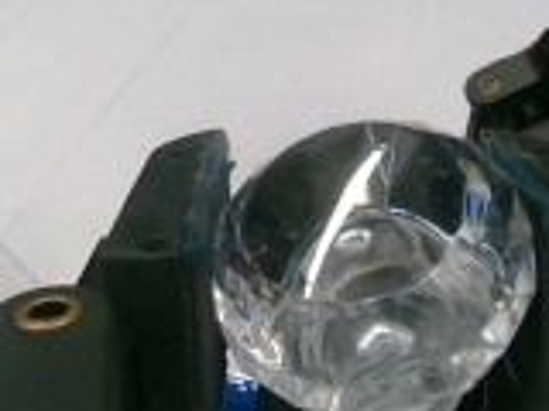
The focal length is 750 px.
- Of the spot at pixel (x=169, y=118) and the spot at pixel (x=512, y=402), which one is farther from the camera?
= spot at pixel (x=169, y=118)
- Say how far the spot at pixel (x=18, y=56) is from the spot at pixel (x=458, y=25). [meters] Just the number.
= 0.237
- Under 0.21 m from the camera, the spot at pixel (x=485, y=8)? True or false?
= false
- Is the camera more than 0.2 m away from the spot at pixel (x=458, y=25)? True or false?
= true
